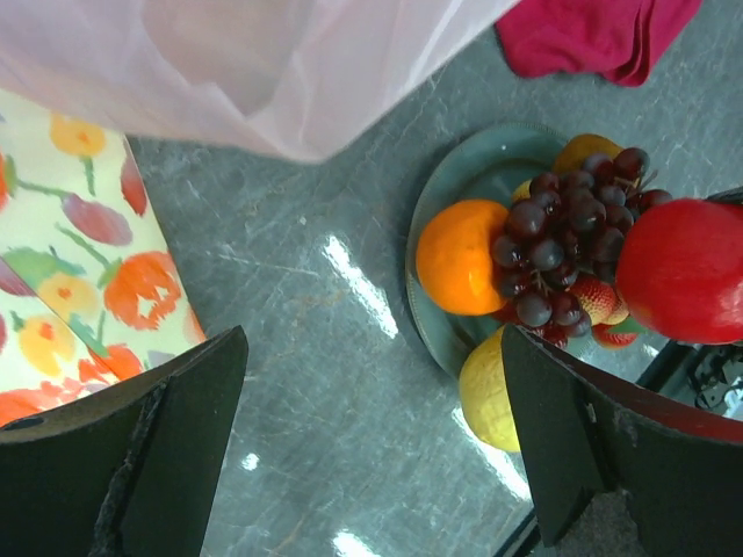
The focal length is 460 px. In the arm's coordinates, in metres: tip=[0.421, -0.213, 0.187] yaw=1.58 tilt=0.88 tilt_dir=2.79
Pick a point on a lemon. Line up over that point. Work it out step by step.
Lemon: at (485, 406)
Going straight down, the gripper lands at: (275, 290)
Error right in the picture ≈ 0.126 m
Error up in the picture ≈ -0.078 m
Picture right, in the arm's axes = (cos(yaw), sin(yaw)) = (cos(1.58), sin(1.58)) = (-0.009, 1.000)
Picture up, in the arm's axes = (-sin(yaw), cos(yaw)) = (-1.000, -0.009)
Move = error right · picture right + error up · picture up = 0.126 · (-0.009, 1.000) + (-0.078) · (-1.000, -0.009) = (0.077, 0.127) m
Target = tip + move = (0.421, -0.213) + (0.077, 0.127) = (0.498, -0.086) m
Distance to move = √(0.077² + 0.127²) = 0.149 m
Lined up before the move (within 0.02 m)? 0.149 ≥ 0.02, so no
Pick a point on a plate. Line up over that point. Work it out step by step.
Plate: at (504, 156)
Going straight down, the gripper lands at: (275, 290)
Error right in the picture ≈ 0.178 m
Error up in the picture ≈ 0.100 m
Picture right, in the arm's axes = (cos(yaw), sin(yaw)) = (cos(1.58), sin(1.58)) = (-0.009, 1.000)
Picture up, in the arm's axes = (-sin(yaw), cos(yaw)) = (-1.000, -0.009)
Move = error right · picture right + error up · picture up = 0.178 · (-0.009, 1.000) + 0.100 · (-1.000, -0.009) = (-0.102, 0.177) m
Target = tip + move = (0.421, -0.213) + (-0.102, 0.177) = (0.319, -0.036) m
Distance to move = √((-0.102)² + 0.177²) = 0.204 m
Lined up before the move (within 0.02 m)? 0.204 ≥ 0.02, so no
